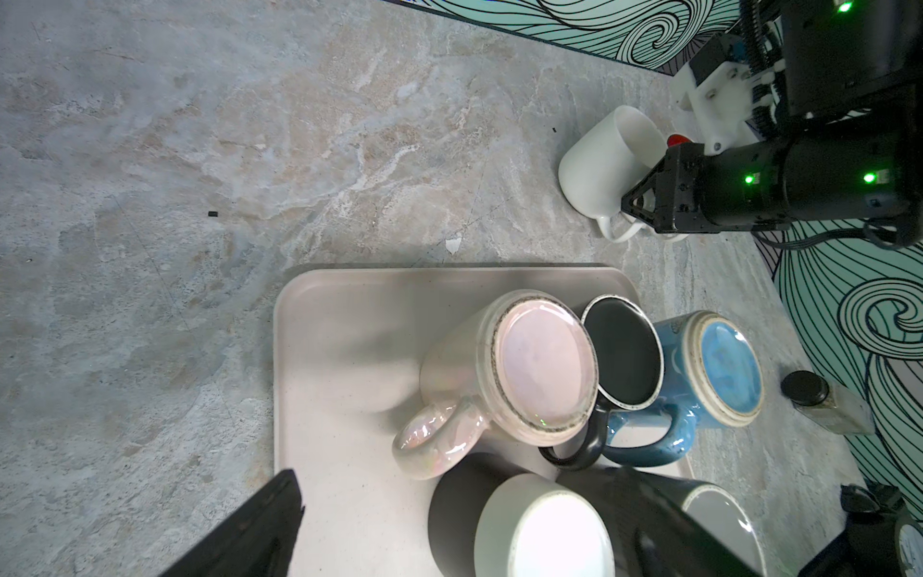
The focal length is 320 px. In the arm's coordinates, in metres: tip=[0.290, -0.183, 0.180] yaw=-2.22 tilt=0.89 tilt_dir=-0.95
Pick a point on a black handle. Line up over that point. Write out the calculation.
Black handle: pixel (588, 453)
Going straight down, the gripper lands at: (376, 448)
Error right in the image ≈ 0.138 m
Error up in the image ≈ -0.003 m
Image right, in the arm's axes = (cos(yaw), sin(yaw)) = (cos(-2.22), sin(-2.22)) = (-0.605, -0.797)
Image up, in the arm's axes = (-sin(yaw), cos(yaw)) = (0.797, -0.605)
Move = error right · image right + error up · image up = 0.138 · (-0.605, -0.797) + (-0.003) · (0.797, -0.605) = (-0.086, -0.108) m
New position = tip + move = (0.290, -0.183) + (-0.086, -0.108) = (0.204, -0.291) m
Distance to move = √((-0.086)² + (-0.108)²) = 0.138 m
Already lined up (within 0.02 m)? 0.138 ≥ 0.02, so no
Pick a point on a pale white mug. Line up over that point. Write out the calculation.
Pale white mug: pixel (617, 153)
Going straight down, the gripper lands at: (376, 448)
Error right in the image ≈ 0.219 m
Error up in the image ≈ 0.269 m
Image right, in the arm's axes = (cos(yaw), sin(yaw)) = (cos(-2.22), sin(-2.22)) = (-0.605, -0.797)
Image up, in the arm's axes = (-sin(yaw), cos(yaw)) = (0.797, -0.605)
Move = error right · image right + error up · image up = 0.219 · (-0.605, -0.797) + 0.269 · (0.797, -0.605) = (0.082, -0.337) m
New position = tip + move = (0.290, -0.183) + (0.082, -0.337) = (0.372, -0.520) m
Distance to move = √(0.082² + (-0.337)²) = 0.347 m
Already lined up (within 0.02 m)? 0.347 ≥ 0.02, so no
